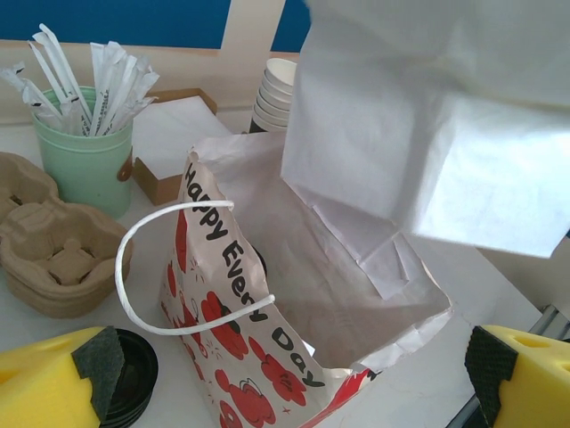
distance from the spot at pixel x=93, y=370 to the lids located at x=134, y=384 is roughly 315 mm
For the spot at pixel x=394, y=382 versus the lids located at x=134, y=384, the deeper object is the spot at pixel x=394, y=382.
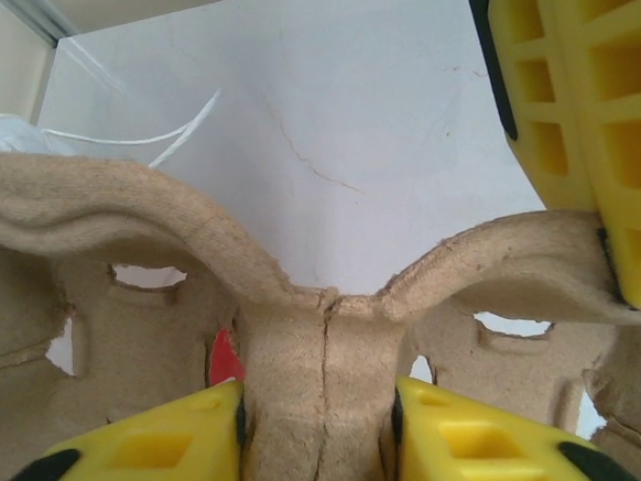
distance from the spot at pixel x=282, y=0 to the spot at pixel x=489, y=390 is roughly 601 mm
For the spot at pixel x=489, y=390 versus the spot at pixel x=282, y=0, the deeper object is the spot at pixel x=282, y=0.
